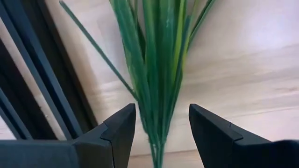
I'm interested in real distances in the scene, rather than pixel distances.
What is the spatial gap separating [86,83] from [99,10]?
6.0 centimetres

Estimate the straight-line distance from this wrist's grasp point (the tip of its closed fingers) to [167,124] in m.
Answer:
0.020

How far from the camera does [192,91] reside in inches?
4.68

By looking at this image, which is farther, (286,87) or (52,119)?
(52,119)

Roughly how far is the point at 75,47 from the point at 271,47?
14.1 centimetres

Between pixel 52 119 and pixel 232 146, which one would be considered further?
pixel 52 119

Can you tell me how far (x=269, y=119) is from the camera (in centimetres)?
11.7

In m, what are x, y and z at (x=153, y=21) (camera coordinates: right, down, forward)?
(0.002, -0.039, 0.092)

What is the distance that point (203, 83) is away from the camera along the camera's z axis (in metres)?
0.115

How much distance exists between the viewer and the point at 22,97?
0.443ft

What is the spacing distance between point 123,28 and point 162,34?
26 millimetres

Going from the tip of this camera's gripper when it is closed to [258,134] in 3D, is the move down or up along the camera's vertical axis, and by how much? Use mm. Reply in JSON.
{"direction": "down", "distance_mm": 21}

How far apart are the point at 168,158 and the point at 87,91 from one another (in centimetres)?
10.1

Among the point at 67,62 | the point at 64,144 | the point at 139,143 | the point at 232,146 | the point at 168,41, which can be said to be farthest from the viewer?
the point at 139,143

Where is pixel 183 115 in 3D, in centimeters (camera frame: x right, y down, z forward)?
(2.8, 2.6, 12.8)

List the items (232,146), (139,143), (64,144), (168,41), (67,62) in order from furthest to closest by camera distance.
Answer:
(139,143)
(67,62)
(168,41)
(232,146)
(64,144)

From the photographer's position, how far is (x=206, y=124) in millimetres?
80

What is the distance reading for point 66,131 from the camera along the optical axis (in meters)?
0.136

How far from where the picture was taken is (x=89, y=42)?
0.117 m

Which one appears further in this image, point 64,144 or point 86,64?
point 86,64

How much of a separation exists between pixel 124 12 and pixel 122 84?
0.056 meters

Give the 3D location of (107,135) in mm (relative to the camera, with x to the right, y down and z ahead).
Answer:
(-18, 20, 62)

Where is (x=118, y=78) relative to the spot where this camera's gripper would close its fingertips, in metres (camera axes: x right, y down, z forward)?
(-0.036, -0.025, 0.015)

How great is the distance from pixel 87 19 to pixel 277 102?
153 millimetres

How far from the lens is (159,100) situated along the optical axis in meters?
0.112

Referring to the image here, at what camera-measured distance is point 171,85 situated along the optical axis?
108 millimetres

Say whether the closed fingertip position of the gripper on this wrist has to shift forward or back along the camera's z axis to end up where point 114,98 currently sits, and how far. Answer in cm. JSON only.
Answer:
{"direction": "forward", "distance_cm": 2.4}
